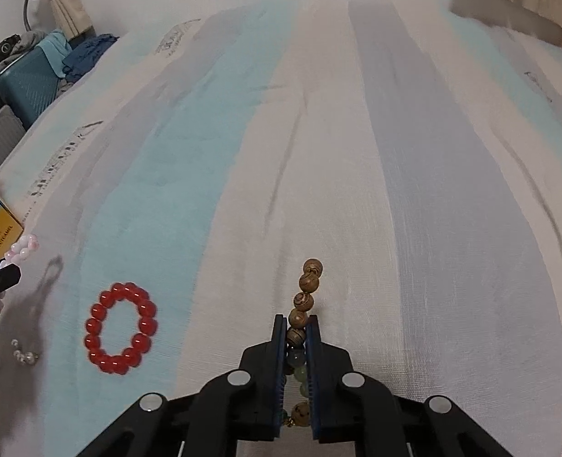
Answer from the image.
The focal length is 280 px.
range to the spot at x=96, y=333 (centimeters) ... 18.1
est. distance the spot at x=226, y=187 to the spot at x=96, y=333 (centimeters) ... 17.4
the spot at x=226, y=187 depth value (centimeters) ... 25.9
